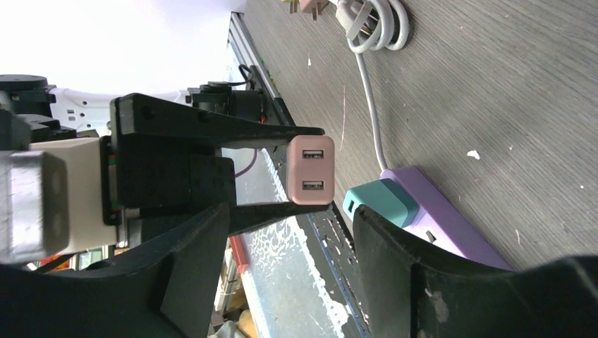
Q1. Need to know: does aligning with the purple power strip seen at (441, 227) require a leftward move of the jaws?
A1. No

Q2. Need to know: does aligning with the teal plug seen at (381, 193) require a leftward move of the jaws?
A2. No

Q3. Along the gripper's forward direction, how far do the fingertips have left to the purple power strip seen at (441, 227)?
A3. 3.3cm

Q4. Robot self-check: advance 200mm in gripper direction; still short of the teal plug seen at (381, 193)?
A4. No

